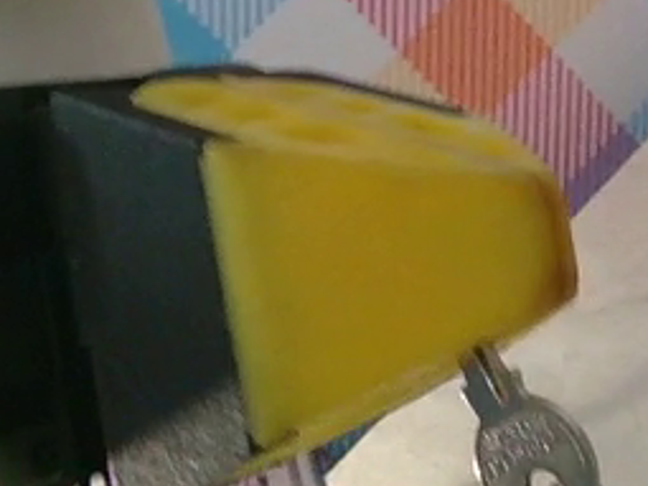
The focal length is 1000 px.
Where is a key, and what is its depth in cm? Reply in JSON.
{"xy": [534, 451], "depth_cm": 12.0}
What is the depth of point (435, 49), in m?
0.759
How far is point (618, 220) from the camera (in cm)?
66.9
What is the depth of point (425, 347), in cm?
11.0
